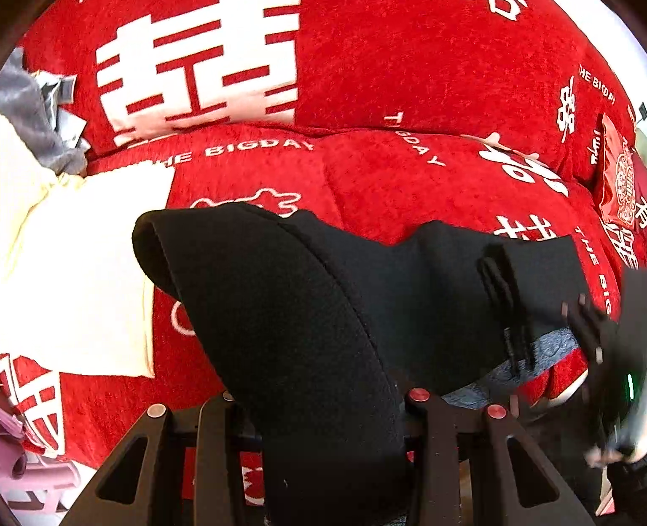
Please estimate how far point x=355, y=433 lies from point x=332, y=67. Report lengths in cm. 47.0
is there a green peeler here no
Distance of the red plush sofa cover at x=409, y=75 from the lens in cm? 34.7
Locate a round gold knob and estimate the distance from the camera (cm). not in view
